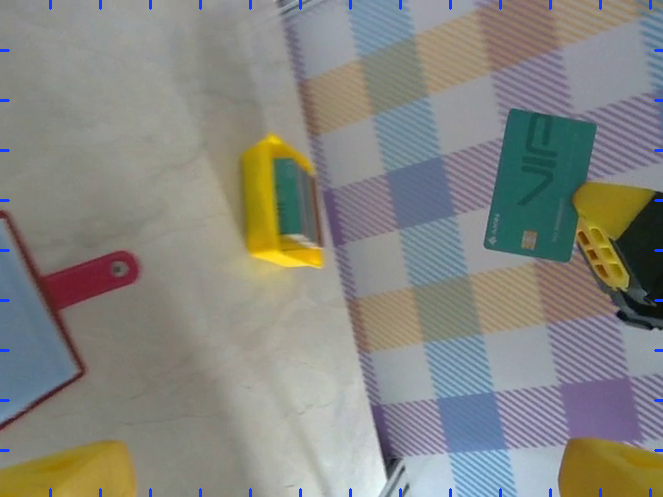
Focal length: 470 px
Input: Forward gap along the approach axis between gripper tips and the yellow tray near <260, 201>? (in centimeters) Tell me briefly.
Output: Around 38.6 centimeters to go.
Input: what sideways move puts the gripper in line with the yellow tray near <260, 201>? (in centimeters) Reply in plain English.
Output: Roughly 8.0 centimeters to the left for the yellow tray near <260, 201>.
